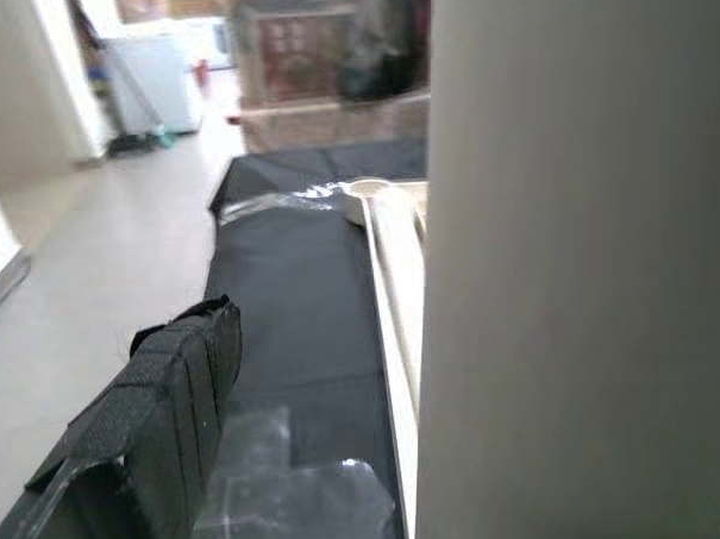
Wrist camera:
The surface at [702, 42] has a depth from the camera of 0.055 m.
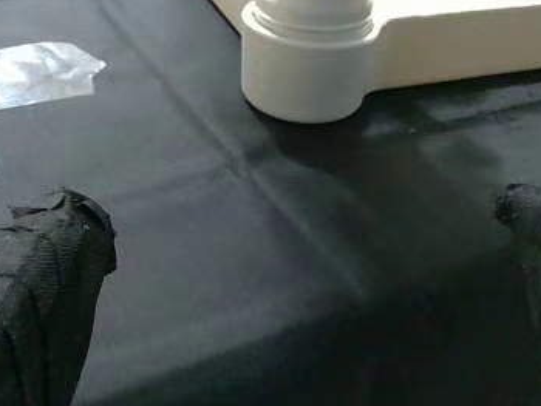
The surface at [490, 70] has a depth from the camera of 0.298 m.
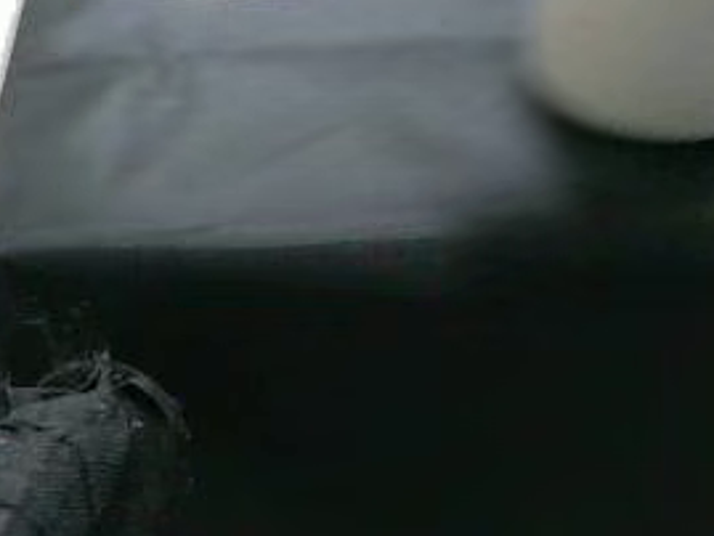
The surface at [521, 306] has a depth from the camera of 0.180 m.
